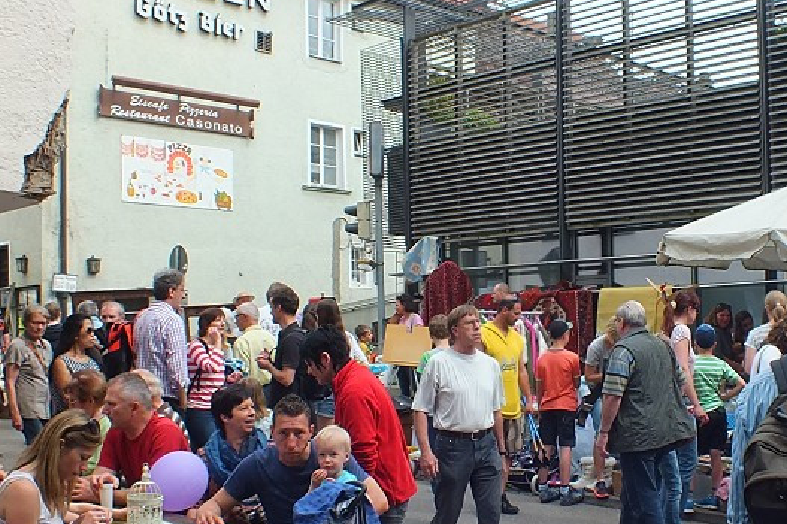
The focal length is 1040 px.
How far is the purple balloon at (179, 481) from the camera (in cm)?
547.3
